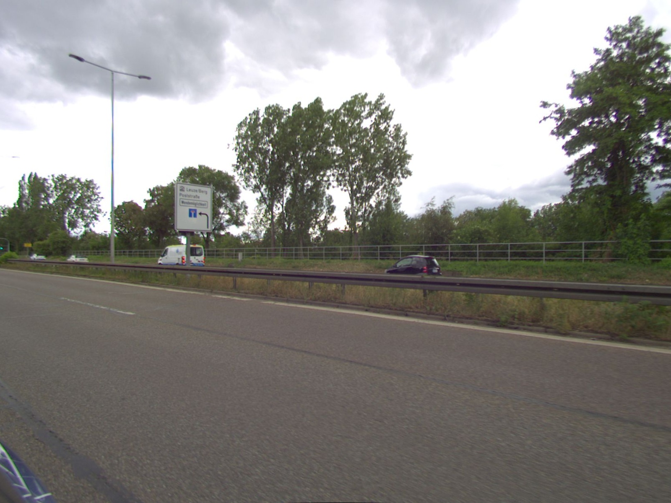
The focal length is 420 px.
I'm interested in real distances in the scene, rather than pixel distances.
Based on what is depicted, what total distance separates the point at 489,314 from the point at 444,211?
27.9 meters

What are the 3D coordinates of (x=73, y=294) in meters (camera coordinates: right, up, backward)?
(-9.76, -1.56, -15.70)

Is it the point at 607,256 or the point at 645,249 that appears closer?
the point at 645,249

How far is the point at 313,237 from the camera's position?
50.4 meters

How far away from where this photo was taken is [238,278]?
47.6 ft

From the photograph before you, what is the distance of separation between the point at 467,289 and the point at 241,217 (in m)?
55.8

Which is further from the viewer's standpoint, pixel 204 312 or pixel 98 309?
pixel 98 309

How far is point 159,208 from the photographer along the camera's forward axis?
65.3 meters

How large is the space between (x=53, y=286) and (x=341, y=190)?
2610 cm

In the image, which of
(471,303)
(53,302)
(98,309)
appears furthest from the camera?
(53,302)

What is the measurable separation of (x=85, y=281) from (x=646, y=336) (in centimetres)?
2411

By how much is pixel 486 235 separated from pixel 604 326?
24.6 m

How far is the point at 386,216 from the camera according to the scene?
43.0 m

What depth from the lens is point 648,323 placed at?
22.7 feet

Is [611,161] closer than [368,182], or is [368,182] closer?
[611,161]

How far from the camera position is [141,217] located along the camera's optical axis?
65301mm

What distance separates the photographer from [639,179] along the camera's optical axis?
27.9 m

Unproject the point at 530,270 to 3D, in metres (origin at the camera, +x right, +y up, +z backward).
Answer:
(11.07, -1.06, -23.57)

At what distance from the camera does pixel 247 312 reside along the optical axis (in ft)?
34.9

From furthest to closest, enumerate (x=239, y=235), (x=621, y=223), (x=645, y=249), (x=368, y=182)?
1. (x=239, y=235)
2. (x=368, y=182)
3. (x=621, y=223)
4. (x=645, y=249)

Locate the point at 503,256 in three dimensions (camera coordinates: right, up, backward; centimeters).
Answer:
(1342, -37, -3332)

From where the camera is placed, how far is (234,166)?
1815 inches

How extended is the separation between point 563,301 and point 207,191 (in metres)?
15.0
